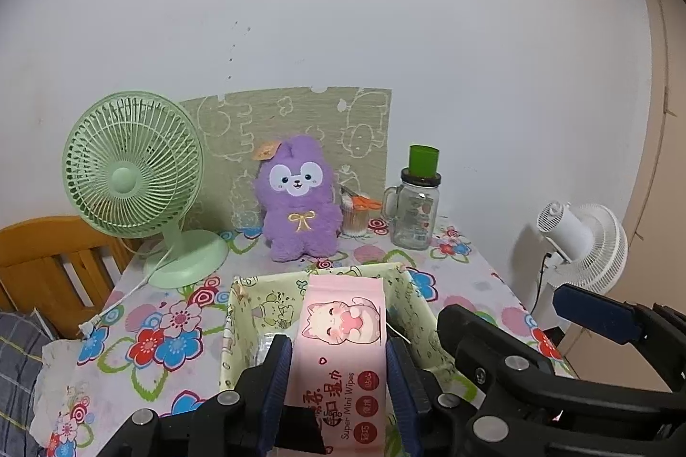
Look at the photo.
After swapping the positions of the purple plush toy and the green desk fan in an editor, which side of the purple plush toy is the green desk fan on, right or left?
Right.
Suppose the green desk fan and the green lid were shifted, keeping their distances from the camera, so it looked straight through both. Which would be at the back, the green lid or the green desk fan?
The green lid.
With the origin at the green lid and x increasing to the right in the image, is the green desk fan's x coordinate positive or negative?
Negative.
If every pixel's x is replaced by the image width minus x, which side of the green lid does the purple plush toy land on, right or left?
Right.
